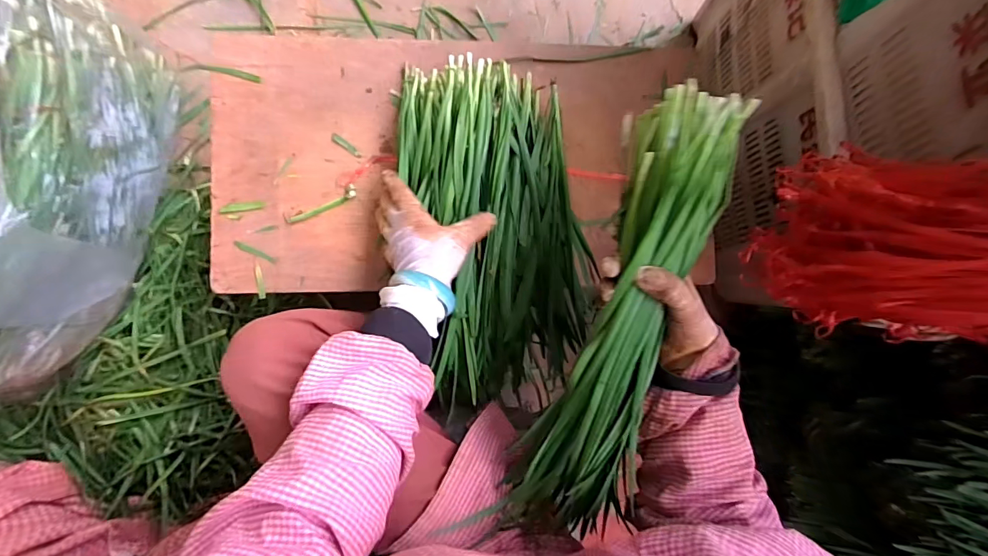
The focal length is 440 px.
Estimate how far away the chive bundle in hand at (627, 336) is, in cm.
37.8
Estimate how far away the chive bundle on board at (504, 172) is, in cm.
49.5
